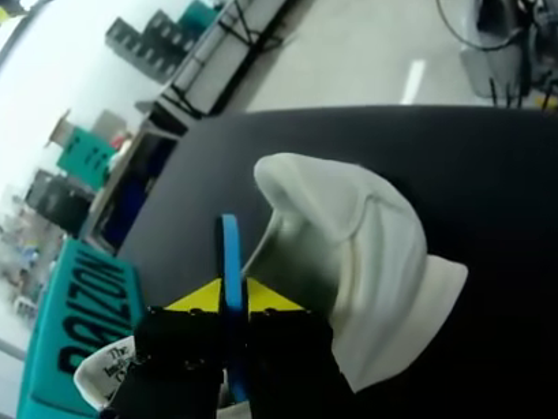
Of pixel column 250, row 224 and pixel column 476, row 119, the one nearer the lens is pixel column 476, row 119.
From where the picture was taken, pixel column 307, row 66 is about 2.08 m away.
Between pixel column 224, row 41 and pixel column 120, row 12, the greater distance from the camera belongs to pixel column 224, row 41.
The real-world distance between pixel column 224, row 41 and pixel column 63, row 4 is approximately 1.91 m.
Between pixel column 191, row 154 and pixel column 63, row 4, the one lying at greater depth is pixel column 63, row 4.
As the crow flies, pixel column 191, row 154 to pixel column 250, row 224 is 0.36 m.
